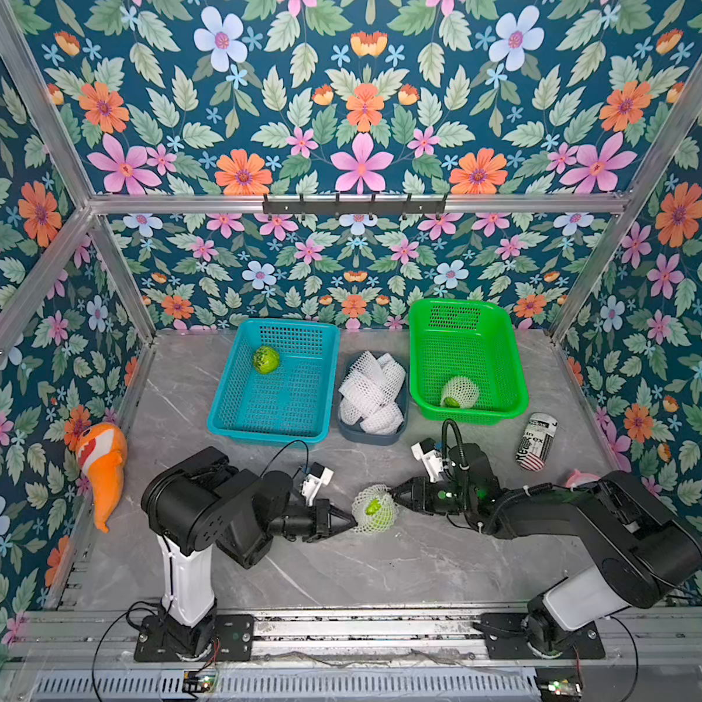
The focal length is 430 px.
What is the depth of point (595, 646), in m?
0.740
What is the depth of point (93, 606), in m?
0.787
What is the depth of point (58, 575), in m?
0.867
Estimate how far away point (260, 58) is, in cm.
74.2
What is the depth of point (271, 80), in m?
0.771
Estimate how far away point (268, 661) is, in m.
0.730
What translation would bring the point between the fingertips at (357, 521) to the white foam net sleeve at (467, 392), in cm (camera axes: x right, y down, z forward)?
26.5, -25.0, 14.3
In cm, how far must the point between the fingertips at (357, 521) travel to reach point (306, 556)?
12.0
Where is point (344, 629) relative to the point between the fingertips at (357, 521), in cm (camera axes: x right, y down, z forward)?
-2.7, 16.1, -9.1
